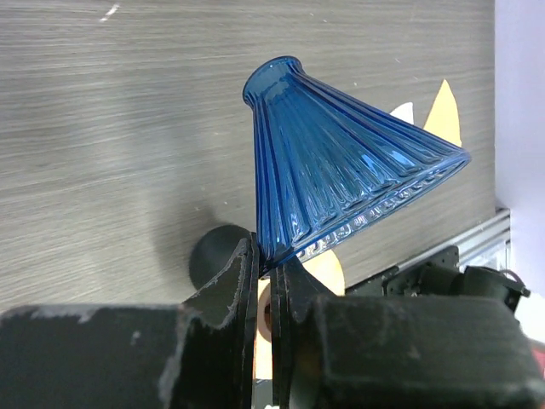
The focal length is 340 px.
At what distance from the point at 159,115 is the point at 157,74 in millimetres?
40

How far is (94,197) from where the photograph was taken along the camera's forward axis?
12.37 inches

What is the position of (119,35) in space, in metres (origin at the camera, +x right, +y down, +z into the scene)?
(-0.144, -0.160, 0.309)

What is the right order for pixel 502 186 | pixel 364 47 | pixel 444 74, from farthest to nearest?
pixel 502 186 > pixel 444 74 > pixel 364 47

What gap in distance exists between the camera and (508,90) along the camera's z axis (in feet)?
2.13

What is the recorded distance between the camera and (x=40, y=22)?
0.28 meters

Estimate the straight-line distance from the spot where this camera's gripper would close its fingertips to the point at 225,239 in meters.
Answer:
0.21

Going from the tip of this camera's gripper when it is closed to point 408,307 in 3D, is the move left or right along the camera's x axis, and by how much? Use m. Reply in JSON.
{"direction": "right", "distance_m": 0.017}

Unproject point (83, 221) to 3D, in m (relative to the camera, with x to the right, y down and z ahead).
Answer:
(-0.178, 0.014, 0.312)

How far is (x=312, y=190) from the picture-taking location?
0.11 m

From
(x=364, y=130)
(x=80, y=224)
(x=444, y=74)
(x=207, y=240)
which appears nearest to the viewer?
(x=364, y=130)

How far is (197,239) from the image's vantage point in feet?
1.22

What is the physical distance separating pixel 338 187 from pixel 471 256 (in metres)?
0.69

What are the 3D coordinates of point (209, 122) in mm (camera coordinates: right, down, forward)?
(-69, -91, 363)

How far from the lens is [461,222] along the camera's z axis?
64.2 cm

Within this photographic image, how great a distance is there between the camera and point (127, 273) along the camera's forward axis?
0.34 m

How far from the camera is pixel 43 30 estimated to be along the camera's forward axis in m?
0.28

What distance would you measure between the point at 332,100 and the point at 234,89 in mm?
270

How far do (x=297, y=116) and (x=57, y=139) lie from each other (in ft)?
0.86

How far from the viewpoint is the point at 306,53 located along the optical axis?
0.42m

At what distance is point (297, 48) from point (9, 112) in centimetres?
30.6

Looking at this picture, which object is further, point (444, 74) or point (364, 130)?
point (444, 74)

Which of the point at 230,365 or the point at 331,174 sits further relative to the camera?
the point at 331,174

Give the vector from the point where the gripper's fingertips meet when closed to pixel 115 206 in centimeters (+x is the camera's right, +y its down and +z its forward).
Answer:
(-15.1, -1.8, 17.5)

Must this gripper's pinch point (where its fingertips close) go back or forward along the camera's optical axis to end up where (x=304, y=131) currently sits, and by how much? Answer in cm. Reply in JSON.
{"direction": "back", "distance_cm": 2.8}

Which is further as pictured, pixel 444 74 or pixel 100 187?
pixel 444 74

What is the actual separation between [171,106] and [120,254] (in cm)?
15.7
